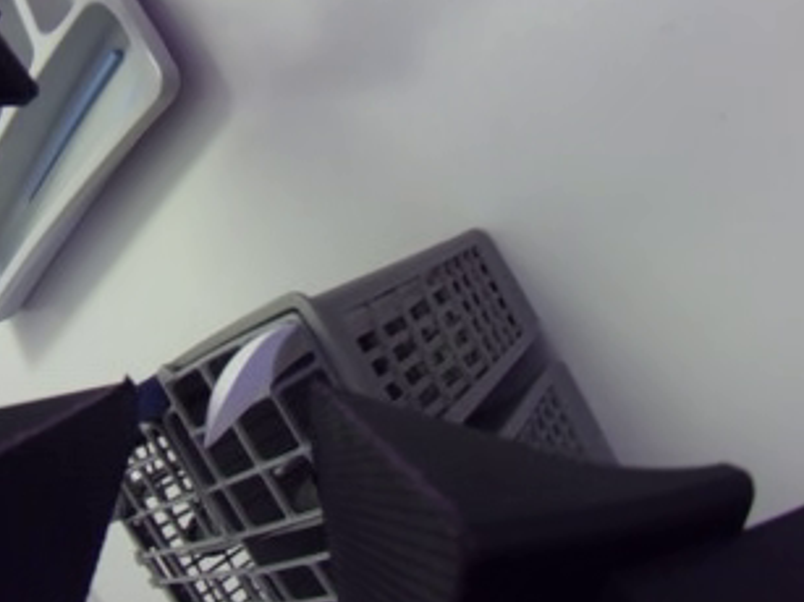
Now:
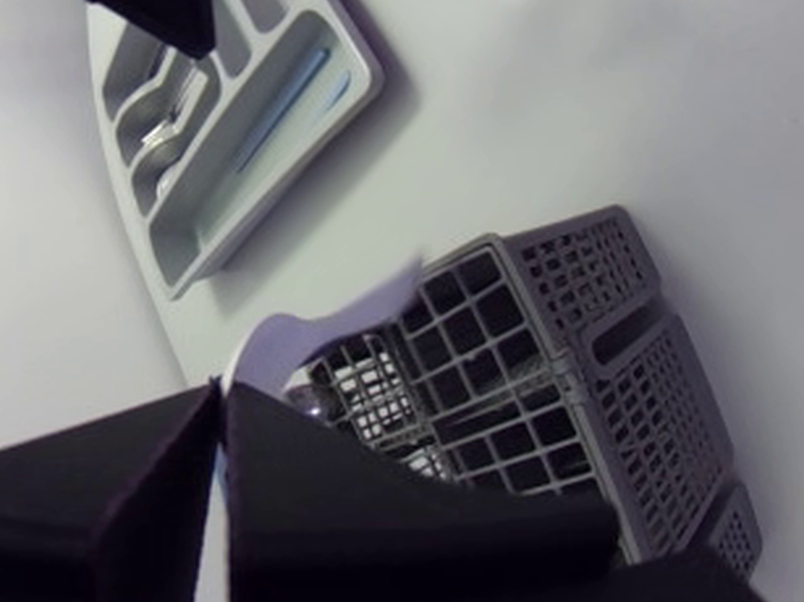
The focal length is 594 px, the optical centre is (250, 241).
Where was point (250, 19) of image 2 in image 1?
[32, 17]
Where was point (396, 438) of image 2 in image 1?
[200, 549]
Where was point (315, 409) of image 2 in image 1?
hidden
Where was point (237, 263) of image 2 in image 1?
[37, 300]
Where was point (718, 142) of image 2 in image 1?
[613, 145]
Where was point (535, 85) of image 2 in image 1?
[366, 80]
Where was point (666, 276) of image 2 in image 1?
[545, 315]
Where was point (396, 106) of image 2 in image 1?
[198, 111]
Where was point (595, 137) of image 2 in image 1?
[446, 143]
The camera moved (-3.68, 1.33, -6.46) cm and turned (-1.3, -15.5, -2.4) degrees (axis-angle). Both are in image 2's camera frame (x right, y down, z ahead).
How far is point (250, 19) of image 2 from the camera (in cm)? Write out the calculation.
Same point in image 1: (32, 17)
Lens distortion: too large to triangulate
Depth ~ 43.0 cm
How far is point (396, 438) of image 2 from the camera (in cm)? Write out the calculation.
Same point in image 1: (200, 549)
Lens distortion: too large to triangulate
Depth ~ 25.4 cm
